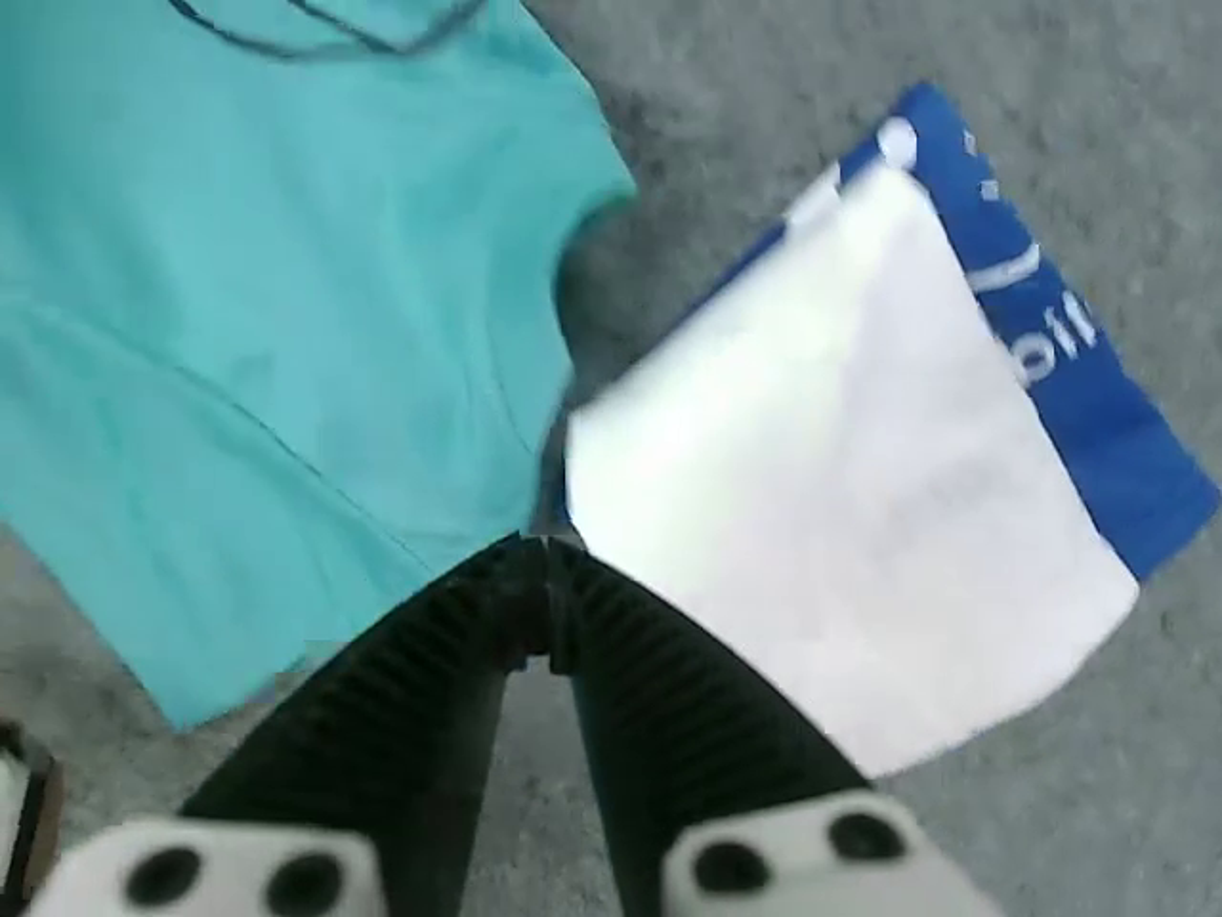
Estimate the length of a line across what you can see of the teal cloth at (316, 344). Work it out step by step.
Physical size ≈ 16.5 cm
Edge pixels: (316, 63), (316, 646)
Apparent size = 646 - 63 = 583 px
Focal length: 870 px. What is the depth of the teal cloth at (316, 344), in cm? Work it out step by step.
Depth = focal length * physical size / apparent size = 870 * 16.5 / 583 = 24.6 cm
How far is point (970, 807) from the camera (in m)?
0.351
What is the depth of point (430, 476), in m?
0.256
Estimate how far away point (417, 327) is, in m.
0.240
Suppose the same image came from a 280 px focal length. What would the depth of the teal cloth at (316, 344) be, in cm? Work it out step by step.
Depth = focal length * physical size / apparent size = 280 * 16.5 / 583 = 7.9 cm
